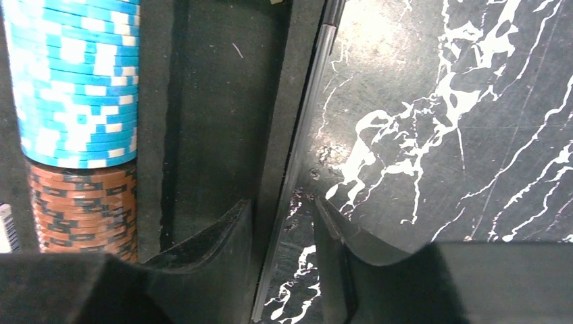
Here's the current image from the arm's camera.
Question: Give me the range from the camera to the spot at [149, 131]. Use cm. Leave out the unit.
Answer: 11.5

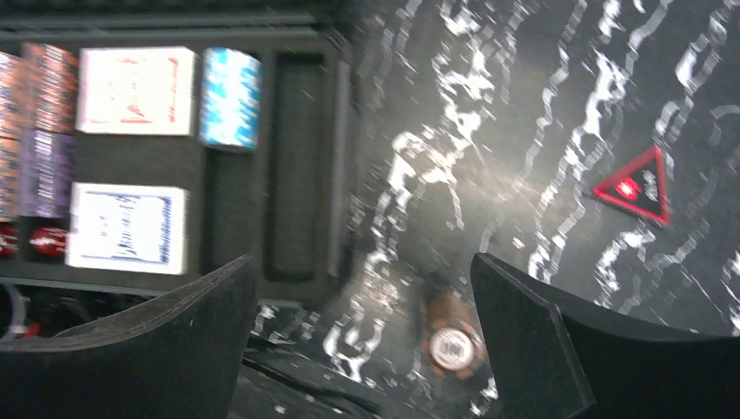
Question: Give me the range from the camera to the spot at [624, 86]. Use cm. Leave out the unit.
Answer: 30.1

